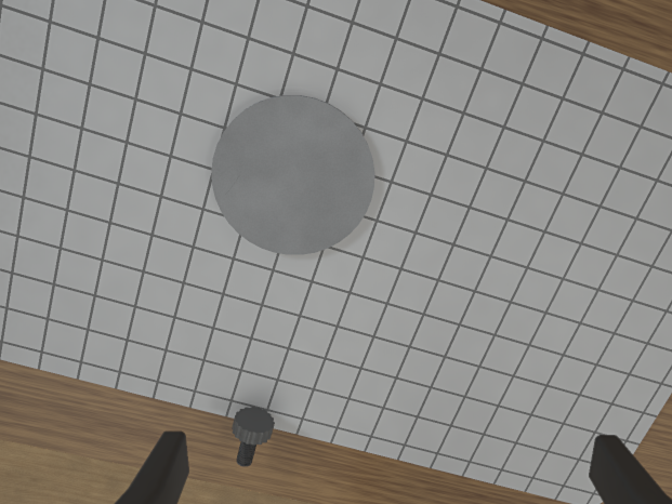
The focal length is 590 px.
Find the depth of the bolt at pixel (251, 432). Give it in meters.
0.406 m
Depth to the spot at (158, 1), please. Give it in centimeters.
33.3 cm
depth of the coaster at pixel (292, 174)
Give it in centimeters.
36.6 cm
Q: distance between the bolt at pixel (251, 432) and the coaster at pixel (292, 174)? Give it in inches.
7.1 in
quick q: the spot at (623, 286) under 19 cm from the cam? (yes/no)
no
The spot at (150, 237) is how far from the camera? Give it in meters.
0.383 m
